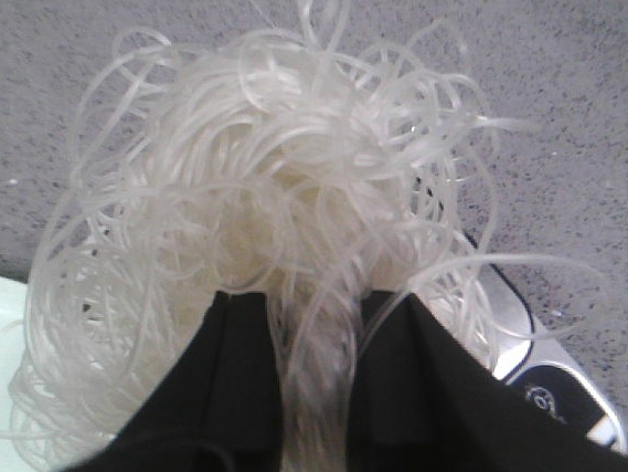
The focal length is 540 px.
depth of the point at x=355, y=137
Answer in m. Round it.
about 0.13 m
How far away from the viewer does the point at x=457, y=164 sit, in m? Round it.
about 0.28 m
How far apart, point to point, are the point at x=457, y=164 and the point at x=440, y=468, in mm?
about 227 mm
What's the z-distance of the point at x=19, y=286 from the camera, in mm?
about 223 mm
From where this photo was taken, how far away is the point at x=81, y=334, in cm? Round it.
about 16 cm
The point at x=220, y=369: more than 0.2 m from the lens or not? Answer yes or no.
no
